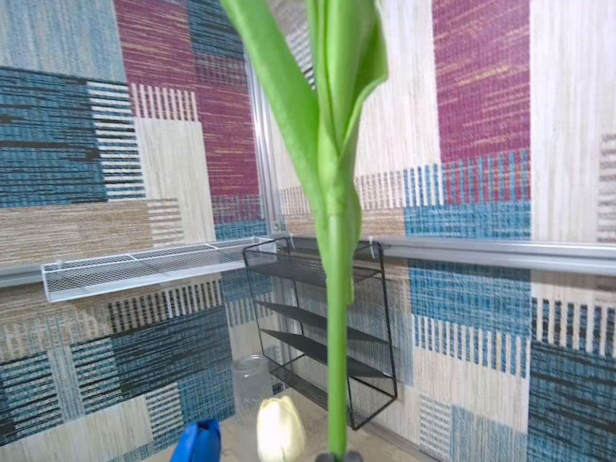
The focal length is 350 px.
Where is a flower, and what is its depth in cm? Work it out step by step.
Pixel: (279, 422)
Edges: (257, 432), (304, 432)
Size in the image = 304 - 257 = 47 px
Actual size ~ 3.3 cm
Depth = focal length * actual size / size in the image = 350 * 3.3 / 47 = 24.6 cm
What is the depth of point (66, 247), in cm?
66.9
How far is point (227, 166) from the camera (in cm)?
86.0
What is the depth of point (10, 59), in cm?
59.3
